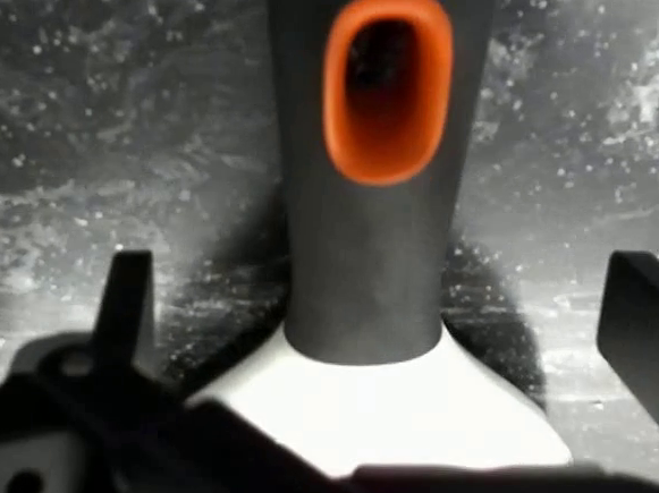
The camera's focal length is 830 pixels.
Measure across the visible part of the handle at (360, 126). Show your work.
Real size ≈ 3.4 cm
Endpoints: (279, 126), (471, 126)
Size in pixels = 471 − 279 = 192 px
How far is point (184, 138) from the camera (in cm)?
18.1
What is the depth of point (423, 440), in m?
0.214
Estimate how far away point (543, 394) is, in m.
0.264
